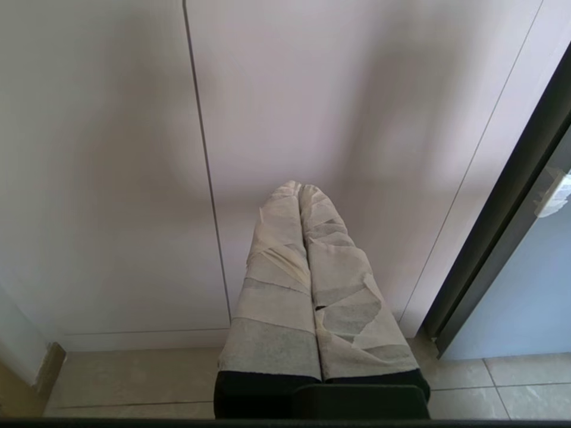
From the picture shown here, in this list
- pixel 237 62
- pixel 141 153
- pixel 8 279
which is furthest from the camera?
pixel 8 279

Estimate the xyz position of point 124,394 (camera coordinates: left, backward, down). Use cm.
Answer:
(41.4, -97.7, 45.9)

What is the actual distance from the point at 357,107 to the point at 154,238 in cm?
44.3

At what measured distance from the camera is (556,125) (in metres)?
0.648

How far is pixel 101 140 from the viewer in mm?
587

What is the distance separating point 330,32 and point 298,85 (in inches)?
3.15

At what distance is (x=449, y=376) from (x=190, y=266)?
766 mm

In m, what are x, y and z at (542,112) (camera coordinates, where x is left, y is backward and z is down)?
(-0.412, -0.664, -0.164)

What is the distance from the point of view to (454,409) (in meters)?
1.029

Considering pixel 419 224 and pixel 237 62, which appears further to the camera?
pixel 419 224

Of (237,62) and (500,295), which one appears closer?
(237,62)

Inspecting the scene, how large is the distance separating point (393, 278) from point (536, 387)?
0.536m

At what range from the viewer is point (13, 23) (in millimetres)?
461

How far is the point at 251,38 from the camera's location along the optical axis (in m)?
0.512

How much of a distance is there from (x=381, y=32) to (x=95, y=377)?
1.031 metres

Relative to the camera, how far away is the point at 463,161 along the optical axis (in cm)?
70.3

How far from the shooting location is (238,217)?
73.8cm

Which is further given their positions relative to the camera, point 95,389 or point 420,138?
point 95,389

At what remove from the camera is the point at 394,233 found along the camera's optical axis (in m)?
0.815

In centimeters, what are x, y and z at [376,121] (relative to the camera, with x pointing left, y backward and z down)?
(-13.7, -62.3, -14.5)

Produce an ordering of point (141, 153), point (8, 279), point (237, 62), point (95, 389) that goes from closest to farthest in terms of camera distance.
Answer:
point (237, 62)
point (141, 153)
point (8, 279)
point (95, 389)

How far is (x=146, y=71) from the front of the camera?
52.4 centimetres

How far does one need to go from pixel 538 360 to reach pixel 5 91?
135.7 centimetres
